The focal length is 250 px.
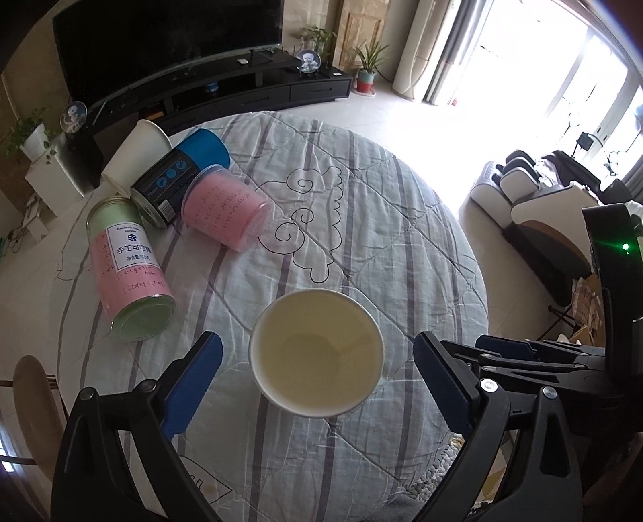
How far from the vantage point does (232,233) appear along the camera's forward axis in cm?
20.5

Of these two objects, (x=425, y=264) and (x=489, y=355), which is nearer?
(x=489, y=355)

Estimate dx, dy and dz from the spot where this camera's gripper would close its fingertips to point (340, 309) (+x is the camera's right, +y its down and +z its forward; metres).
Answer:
(0.014, -0.009, 0.009)

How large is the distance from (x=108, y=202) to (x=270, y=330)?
216 millimetres

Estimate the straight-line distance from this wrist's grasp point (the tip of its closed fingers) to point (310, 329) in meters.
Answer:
0.006

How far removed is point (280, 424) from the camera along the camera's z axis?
174 mm

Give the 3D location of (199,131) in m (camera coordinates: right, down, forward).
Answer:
(-0.134, -0.153, 0.233)

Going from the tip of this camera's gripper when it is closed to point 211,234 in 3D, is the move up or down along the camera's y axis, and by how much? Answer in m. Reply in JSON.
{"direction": "up", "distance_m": 0.062}

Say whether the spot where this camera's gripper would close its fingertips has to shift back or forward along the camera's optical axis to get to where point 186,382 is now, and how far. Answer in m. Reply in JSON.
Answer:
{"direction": "back", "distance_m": 0.054}

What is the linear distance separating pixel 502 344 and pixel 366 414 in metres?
0.13

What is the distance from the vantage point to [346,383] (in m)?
0.12

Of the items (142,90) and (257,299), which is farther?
(142,90)

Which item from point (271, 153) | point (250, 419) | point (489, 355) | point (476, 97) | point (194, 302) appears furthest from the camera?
point (476, 97)

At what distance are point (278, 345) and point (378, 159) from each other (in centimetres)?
30.0

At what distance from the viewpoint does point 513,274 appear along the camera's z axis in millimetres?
1180

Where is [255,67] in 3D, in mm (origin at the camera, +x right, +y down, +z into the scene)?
(-371, -1222, 1144)

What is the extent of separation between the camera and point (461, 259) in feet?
0.88

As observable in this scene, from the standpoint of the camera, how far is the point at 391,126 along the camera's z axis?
1.63m

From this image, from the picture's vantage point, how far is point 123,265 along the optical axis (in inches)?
6.07

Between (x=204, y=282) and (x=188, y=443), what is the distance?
154mm

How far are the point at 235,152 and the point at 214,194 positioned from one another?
0.14 metres

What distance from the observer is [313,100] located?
5.224ft

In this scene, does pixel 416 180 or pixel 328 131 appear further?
pixel 328 131

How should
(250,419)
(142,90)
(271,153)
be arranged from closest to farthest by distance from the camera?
(250,419) → (271,153) → (142,90)

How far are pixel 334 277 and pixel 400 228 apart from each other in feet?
0.34

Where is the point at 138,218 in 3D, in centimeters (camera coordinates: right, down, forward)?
(-17.7, -4.5, 19.8)

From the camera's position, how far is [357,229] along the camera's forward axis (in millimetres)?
267
